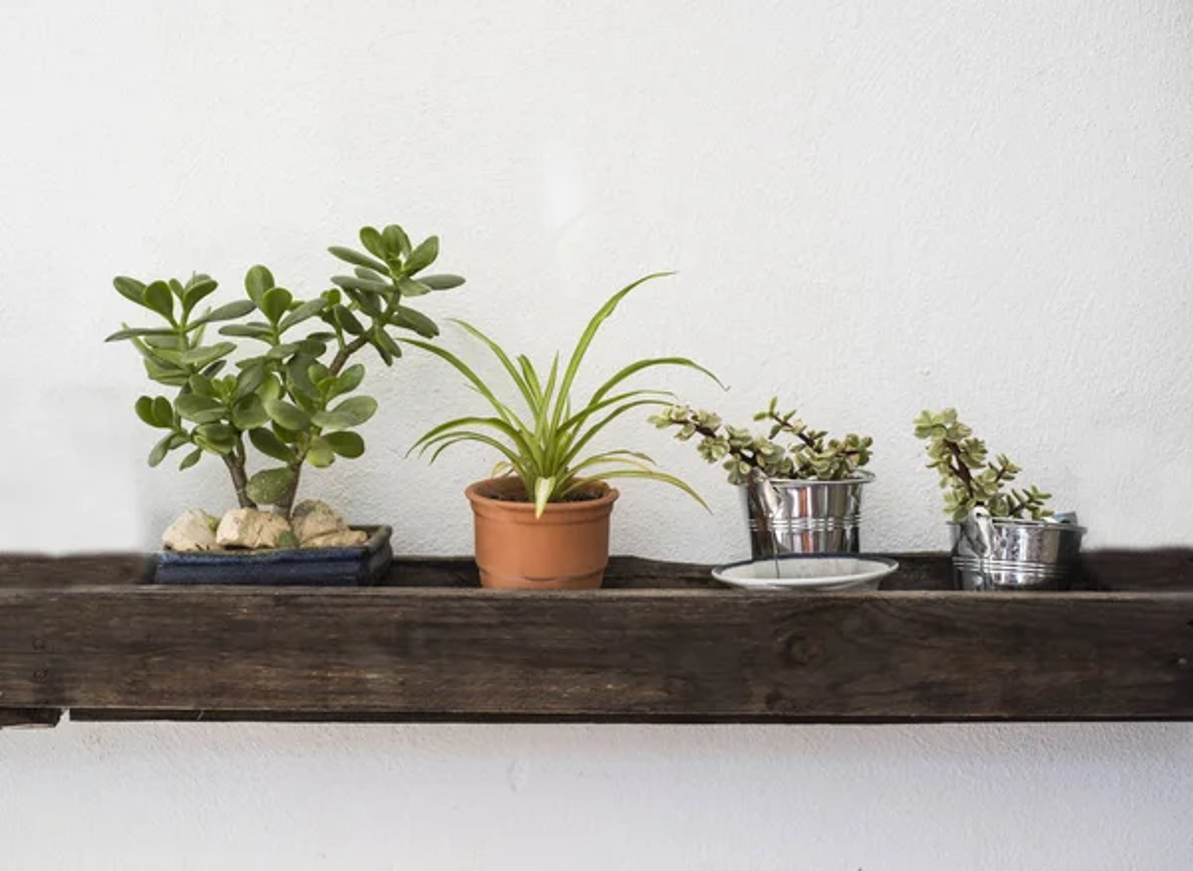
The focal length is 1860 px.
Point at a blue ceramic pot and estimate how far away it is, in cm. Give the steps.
Position in the image: (281, 565)
Edges: (154, 571), (392, 559)
Apparent span = √((392 − 154)² + (571 − 559)²) = 238 px
Real span ≈ 19.0 cm
Depth = focal length × real span / apparent span = 1860 × 19.0 / 238 = 148.5 cm
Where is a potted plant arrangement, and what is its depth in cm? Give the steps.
Position in the image: (275, 404)
Edges: (219, 579), (362, 229)
Apparent span = √((362 − 219)² + (579 − 229)²) = 378 px
Real span ≈ 30.4 cm
Depth = focal length × real span / apparent span = 1860 × 30.4 / 378 = 149.6 cm
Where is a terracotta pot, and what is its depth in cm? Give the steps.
Position in the image: (539, 539)
Edges: (476, 525), (607, 551)
Apparent span = √((607 − 476)² + (551 − 525)²) = 134 px
Real span ≈ 10.6 cm
Depth = focal length × real span / apparent span = 1860 × 10.6 / 134 = 147.1 cm
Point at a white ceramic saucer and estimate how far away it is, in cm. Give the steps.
Position in the image: (808, 573)
Edges: (712, 575), (897, 567)
Apparent span = √((897 − 712)² + (575 − 567)²) = 185 px
Real span ≈ 15.0 cm
Depth = focal length × real span / apparent span = 1860 × 15.0 / 185 = 150.8 cm
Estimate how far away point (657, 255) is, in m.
1.60
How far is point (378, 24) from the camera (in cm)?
159.0
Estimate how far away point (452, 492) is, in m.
1.61
